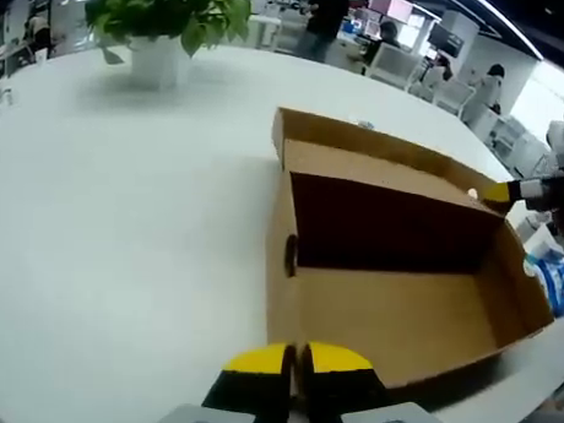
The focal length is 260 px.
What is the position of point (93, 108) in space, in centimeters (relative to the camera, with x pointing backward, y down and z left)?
(-39.2, -21.5, 38.5)

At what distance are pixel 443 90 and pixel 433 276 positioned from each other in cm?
313.2

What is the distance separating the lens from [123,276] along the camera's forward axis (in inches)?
7.71

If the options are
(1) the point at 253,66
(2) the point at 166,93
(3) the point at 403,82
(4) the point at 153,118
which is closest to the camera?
(4) the point at 153,118

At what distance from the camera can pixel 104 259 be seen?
0.662ft

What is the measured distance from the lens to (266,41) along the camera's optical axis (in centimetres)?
272.1

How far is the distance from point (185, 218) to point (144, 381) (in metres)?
0.164

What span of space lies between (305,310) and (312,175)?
103 mm

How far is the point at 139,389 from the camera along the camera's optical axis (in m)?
0.135

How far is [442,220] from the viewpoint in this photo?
0.215 metres

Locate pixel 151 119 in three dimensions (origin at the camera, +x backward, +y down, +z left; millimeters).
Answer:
(-383, -159, 224)

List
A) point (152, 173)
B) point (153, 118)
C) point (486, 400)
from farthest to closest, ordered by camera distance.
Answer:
point (153, 118), point (152, 173), point (486, 400)

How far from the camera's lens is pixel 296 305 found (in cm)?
11.4

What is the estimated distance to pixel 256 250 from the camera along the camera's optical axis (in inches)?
9.74

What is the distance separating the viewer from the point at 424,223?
0.216 m

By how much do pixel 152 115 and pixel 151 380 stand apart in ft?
1.330

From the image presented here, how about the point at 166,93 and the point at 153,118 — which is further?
the point at 166,93

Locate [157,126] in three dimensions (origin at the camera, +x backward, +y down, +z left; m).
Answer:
(-0.371, -0.139, 0.203)

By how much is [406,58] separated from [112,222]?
2775mm

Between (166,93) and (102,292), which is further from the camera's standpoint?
(166,93)

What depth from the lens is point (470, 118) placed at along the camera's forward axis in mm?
2750

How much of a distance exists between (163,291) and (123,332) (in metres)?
0.053

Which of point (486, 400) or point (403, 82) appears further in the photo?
point (403, 82)
